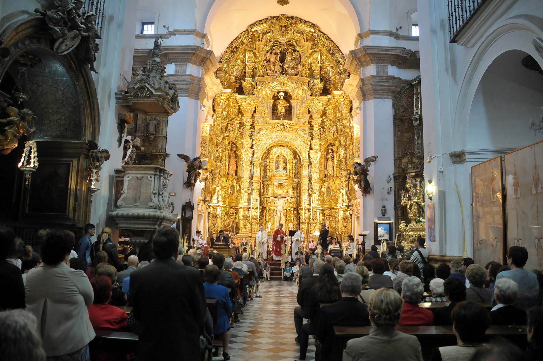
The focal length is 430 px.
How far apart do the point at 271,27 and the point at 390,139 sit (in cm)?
1063

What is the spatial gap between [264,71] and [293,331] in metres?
18.9

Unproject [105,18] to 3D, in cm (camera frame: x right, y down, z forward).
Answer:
(-343, -336, 892)

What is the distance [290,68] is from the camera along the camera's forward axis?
24.5 meters

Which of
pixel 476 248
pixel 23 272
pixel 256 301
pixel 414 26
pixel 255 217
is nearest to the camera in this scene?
pixel 23 272

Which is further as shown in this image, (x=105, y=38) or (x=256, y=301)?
(x=256, y=301)

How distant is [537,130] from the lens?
7.52 meters

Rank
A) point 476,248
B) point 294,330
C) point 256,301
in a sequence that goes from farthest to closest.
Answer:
1. point 256,301
2. point 476,248
3. point 294,330

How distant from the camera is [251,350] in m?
6.05

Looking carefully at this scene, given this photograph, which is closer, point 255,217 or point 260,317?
point 260,317

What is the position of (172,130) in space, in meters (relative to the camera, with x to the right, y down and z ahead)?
(-3.91, -1.96, 17.02)

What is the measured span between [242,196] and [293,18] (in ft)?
33.1

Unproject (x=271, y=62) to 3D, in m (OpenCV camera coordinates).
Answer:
(0.02, -6.67, 24.42)

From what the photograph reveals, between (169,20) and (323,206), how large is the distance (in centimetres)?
1220

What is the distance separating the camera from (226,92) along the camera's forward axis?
2277 centimetres

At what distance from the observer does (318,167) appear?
24109 mm

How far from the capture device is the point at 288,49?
24.4 meters

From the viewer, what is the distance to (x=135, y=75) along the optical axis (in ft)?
31.5

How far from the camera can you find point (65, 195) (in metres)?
7.92

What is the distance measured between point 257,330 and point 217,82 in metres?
16.1

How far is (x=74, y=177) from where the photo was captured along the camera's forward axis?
792 cm

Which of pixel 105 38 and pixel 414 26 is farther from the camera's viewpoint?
pixel 414 26

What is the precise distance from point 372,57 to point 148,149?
9.75 m
